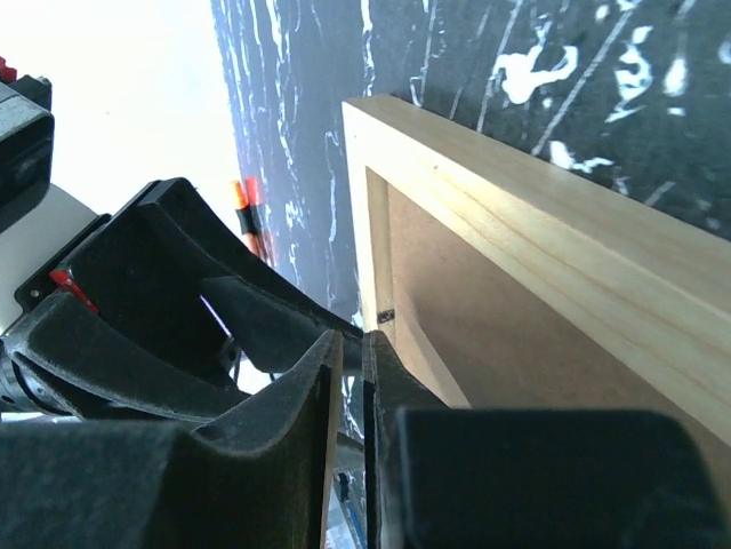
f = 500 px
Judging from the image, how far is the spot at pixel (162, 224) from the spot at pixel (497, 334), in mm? 139 mm
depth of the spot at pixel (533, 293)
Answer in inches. 3.5 in
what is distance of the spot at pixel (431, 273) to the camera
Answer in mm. 142 mm
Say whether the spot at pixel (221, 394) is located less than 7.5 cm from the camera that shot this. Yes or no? no
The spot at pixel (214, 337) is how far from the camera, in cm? 22.0 cm
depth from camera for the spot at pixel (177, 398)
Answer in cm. 16.2 cm
